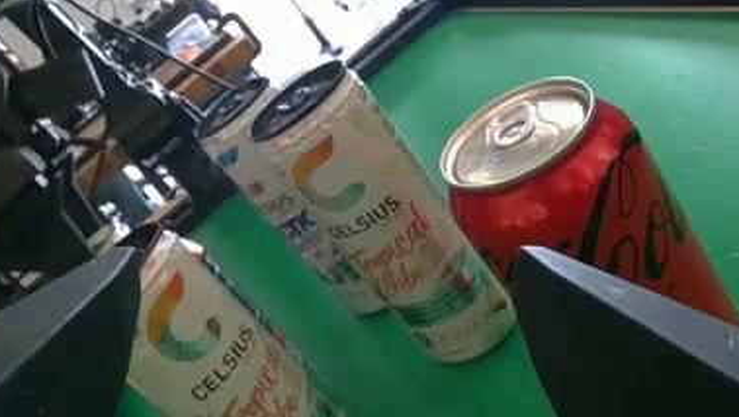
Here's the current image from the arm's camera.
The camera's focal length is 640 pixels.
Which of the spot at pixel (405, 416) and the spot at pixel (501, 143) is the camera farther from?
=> The spot at pixel (405, 416)
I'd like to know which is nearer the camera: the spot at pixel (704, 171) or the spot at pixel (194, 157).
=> The spot at pixel (704, 171)
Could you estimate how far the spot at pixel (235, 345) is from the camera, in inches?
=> Roughly 9.9 in
